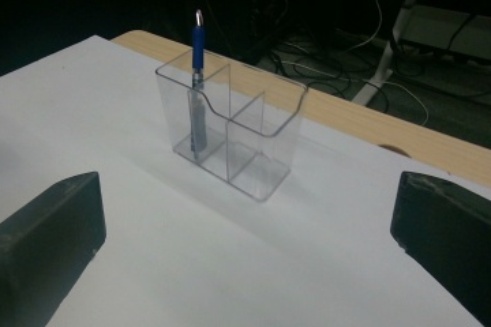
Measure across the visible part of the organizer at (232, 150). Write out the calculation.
Real span ~ 11.1 cm
Edge pixels: (205, 169), (243, 64)
Apparent span = sqrt((243 - 205)**2 + (169 - 64)**2) = 112 px
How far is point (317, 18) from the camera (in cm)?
165.2
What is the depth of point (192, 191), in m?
0.300
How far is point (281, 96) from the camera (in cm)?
25.5
